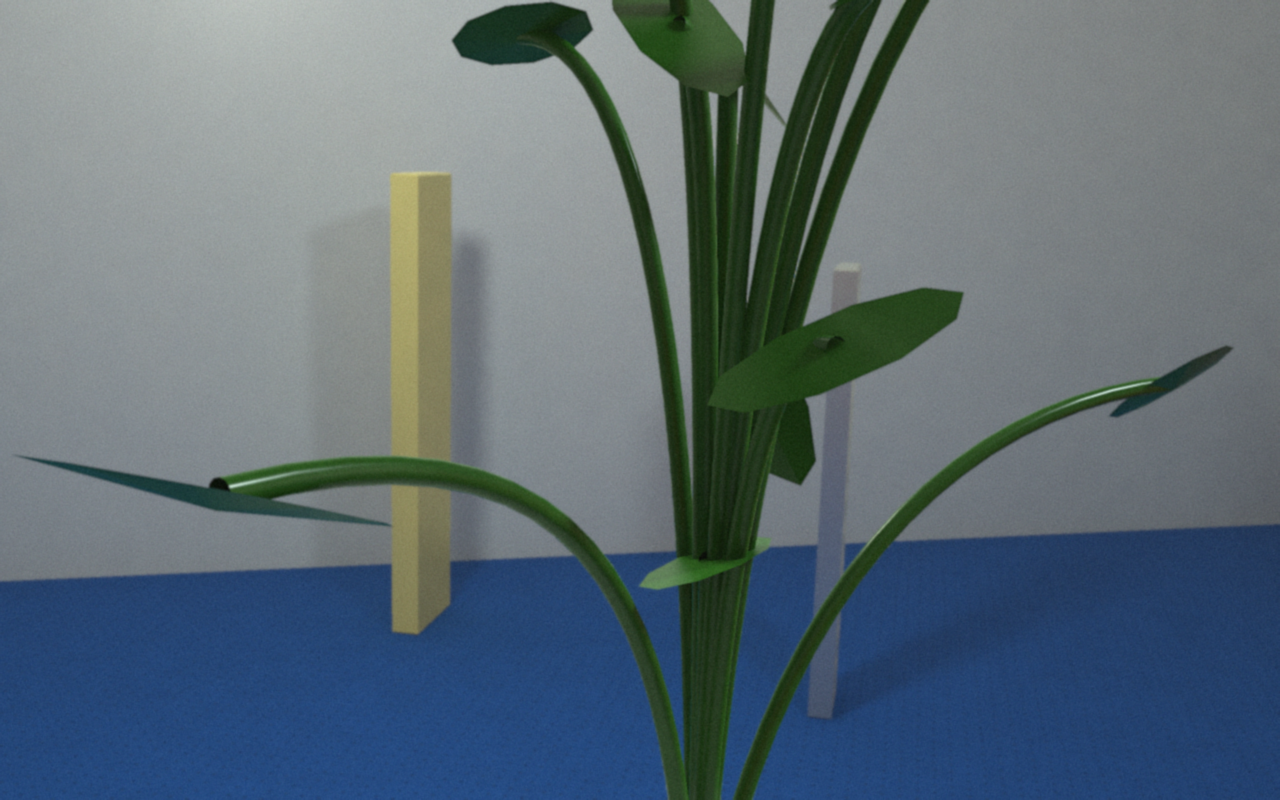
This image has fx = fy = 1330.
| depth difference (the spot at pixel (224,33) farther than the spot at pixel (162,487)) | 2.8 meters. |
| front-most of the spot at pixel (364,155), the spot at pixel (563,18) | The spot at pixel (563,18). |
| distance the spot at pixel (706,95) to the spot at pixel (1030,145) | 3.5 meters. |
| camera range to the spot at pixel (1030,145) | 3.5 meters. |
